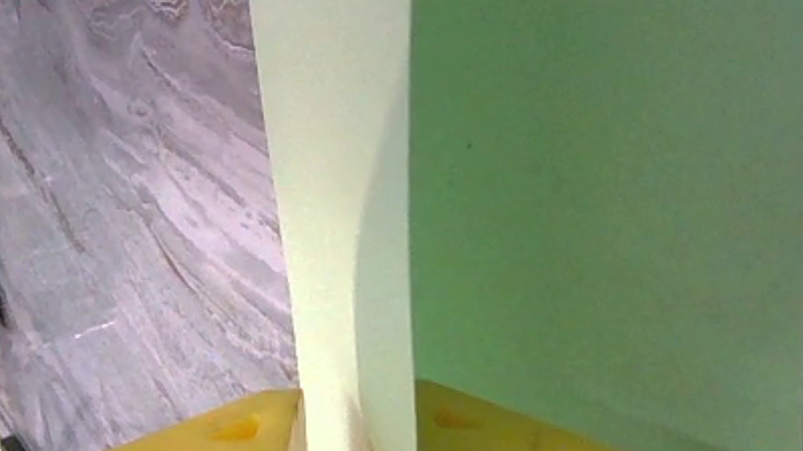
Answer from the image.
Operator: the plain pale green paper at (610, 91) less than 100 millimetres from the end effector fingertips
Reply YES or NO.
Robot: YES
